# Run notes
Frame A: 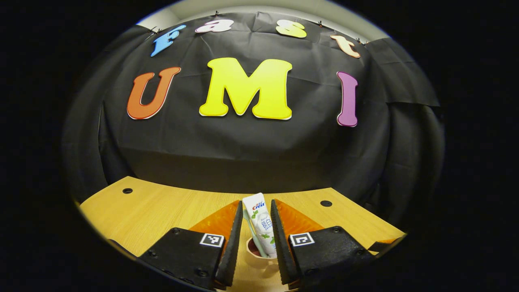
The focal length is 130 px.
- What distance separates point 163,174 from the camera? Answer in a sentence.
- Point 163,174 sits 427 millimetres from the camera.
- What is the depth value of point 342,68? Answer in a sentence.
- By my estimate, point 342,68 is 427 millimetres from the camera.
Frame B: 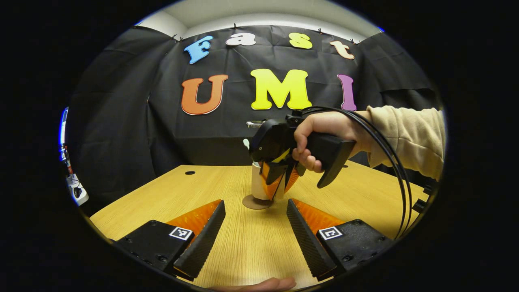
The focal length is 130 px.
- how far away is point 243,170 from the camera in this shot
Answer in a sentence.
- From the lens, point 243,170 is about 613 millimetres away.
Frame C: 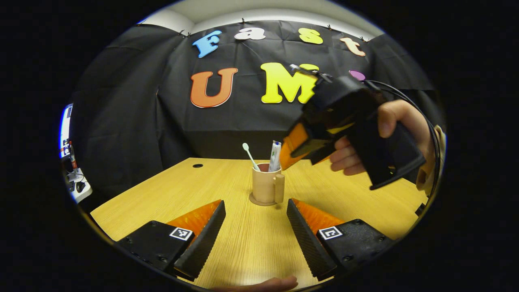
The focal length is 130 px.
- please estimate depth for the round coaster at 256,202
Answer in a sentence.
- The scene depth at the round coaster at 256,202 is 301 millimetres.
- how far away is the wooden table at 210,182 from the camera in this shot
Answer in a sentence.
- The estimated depth of the wooden table at 210,182 from the camera is 402 millimetres.
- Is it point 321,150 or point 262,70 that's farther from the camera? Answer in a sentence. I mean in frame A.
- Depth comparison of point 321,150 and point 262,70: the farther is point 321,150.
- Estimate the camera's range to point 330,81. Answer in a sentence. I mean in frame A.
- Relative to the camera, point 330,81 sits at a depth of 451 millimetres.
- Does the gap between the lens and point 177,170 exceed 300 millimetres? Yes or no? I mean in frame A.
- yes
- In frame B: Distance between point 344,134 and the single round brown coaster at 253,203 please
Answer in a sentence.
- The estimated distance from the single round brown coaster at 253,203 to point 344,134 is 288 millimetres.
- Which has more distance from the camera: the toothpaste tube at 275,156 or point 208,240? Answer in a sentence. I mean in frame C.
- Looking at point 208,240 and the toothpaste tube at 275,156, the one further back is the toothpaste tube at 275,156.
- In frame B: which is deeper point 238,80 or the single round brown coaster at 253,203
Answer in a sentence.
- Of point 238,80 and the single round brown coaster at 253,203, the more remote from the camera is point 238,80.
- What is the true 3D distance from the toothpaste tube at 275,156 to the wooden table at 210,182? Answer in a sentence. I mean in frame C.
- The direct distance between the toothpaste tube at 275,156 and the wooden table at 210,182 works out to 249 millimetres.
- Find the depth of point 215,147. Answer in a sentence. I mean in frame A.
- The z-distance from the camera to point 215,147 is 433 millimetres.
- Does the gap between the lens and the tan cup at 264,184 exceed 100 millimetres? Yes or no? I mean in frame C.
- yes
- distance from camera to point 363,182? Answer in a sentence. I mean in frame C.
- Measured from the camera, point 363,182 is 355 millimetres away.
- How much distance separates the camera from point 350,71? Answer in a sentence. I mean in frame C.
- The image puts point 350,71 at a depth of 521 millimetres.
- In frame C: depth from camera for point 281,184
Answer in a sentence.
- The range from the camera to point 281,184 is 261 millimetres.
